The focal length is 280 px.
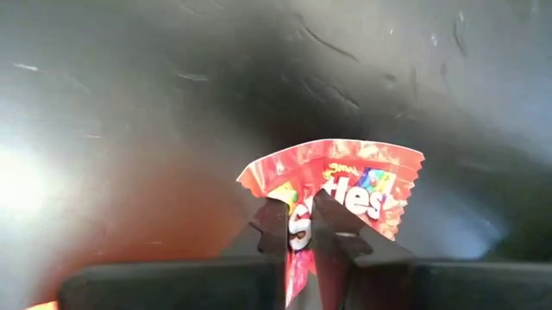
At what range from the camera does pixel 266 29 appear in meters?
0.11

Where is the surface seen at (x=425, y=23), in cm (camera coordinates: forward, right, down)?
(11.1, 6.0, -5.2)

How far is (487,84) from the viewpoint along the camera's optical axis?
12.1cm

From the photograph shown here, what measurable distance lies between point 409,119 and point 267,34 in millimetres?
73

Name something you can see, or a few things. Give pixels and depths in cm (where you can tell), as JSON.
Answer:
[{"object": "red packet", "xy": [346, 186], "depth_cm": 11.3}, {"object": "wrapper", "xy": [297, 226]}]

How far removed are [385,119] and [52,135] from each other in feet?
0.50

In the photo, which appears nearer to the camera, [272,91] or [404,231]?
[272,91]

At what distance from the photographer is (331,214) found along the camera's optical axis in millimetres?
80

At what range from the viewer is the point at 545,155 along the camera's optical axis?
5.31 inches

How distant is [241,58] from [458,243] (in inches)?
5.97

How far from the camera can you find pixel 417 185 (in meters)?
0.14

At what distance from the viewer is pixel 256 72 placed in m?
0.12

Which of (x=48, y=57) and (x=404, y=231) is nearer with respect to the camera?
(x=48, y=57)

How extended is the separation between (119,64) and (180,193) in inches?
2.55

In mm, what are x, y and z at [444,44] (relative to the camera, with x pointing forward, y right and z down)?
(115, 70, -45)

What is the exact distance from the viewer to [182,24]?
0.362ft

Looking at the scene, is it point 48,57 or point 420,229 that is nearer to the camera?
point 48,57

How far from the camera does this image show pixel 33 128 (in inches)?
4.98
